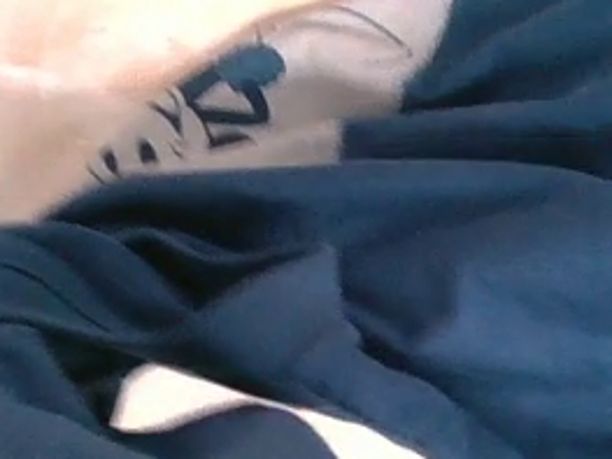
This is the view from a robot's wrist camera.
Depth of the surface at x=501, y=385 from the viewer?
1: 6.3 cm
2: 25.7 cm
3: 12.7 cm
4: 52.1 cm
2
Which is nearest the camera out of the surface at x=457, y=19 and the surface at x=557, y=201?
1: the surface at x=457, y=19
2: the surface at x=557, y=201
2
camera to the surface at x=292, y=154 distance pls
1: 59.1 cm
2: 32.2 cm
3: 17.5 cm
2
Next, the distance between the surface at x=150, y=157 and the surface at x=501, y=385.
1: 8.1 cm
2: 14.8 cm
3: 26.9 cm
2
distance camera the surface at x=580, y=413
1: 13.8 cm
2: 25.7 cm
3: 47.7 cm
2
